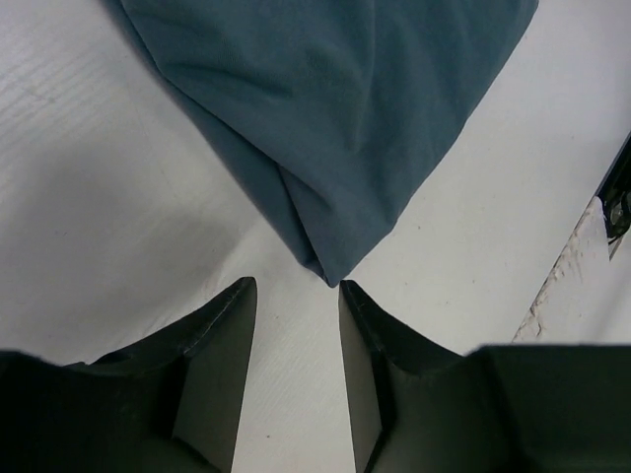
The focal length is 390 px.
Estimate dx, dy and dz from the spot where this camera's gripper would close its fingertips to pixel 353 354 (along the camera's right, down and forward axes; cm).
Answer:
(1.7, 1.3, -4.5)

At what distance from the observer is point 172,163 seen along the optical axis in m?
0.166

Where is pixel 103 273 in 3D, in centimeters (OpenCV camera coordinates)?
(-8.6, 1.3, 15.8)

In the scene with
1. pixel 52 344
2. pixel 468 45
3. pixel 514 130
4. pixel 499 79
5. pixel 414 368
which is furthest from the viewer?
pixel 514 130

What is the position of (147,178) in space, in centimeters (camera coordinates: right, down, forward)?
(-6.9, -2.7, 16.1)

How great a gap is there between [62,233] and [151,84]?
0.069m

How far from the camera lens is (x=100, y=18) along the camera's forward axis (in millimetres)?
142

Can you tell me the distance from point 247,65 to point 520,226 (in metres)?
0.290

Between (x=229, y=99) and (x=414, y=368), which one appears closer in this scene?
(x=414, y=368)

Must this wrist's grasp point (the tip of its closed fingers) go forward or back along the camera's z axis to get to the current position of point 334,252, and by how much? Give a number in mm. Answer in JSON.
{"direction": "forward", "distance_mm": 53}

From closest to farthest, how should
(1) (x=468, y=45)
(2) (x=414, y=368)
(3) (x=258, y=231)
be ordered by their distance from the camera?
(2) (x=414, y=368)
(3) (x=258, y=231)
(1) (x=468, y=45)

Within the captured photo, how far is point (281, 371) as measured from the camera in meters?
0.219

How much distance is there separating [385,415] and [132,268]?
13.6 cm

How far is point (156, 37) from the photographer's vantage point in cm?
14.6

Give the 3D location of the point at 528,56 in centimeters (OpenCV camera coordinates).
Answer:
(17.6, -15.0, 30.7)

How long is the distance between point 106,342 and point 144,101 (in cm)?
10.2

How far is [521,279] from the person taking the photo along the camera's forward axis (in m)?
0.363

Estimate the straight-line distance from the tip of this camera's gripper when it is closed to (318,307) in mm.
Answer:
81

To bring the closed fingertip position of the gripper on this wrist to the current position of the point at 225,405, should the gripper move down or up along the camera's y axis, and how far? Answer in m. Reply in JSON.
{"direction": "down", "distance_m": 0.027}

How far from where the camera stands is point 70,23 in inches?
5.41

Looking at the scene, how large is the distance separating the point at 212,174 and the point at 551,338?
1.392ft

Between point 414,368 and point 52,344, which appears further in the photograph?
point 52,344

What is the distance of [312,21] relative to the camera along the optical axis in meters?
0.171

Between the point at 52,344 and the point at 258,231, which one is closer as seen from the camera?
the point at 52,344

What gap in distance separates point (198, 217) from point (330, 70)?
0.092 metres

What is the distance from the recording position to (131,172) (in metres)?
0.157

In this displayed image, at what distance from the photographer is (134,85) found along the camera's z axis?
0.500ft
